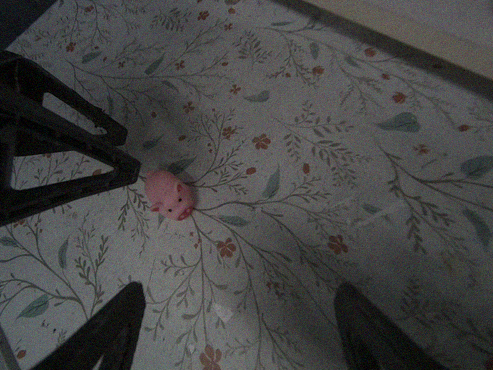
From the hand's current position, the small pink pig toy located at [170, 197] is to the left.
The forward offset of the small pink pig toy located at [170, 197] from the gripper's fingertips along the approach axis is 9.1 cm.
